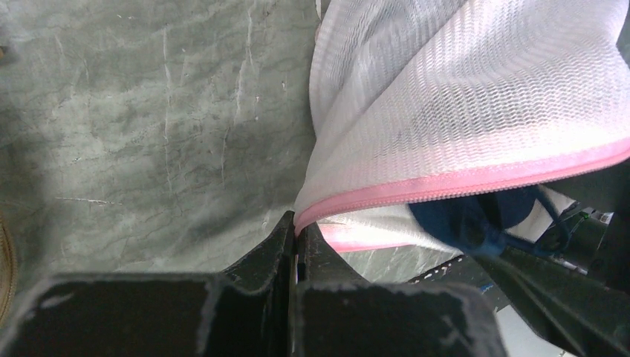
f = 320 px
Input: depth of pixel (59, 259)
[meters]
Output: 0.126 meters
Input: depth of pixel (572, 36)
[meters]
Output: 0.091 meters
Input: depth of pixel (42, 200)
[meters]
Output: 0.116 meters
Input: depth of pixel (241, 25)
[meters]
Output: 0.128 meters
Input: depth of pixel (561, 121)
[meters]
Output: 0.082 meters
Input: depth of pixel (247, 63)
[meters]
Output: 0.135 meters
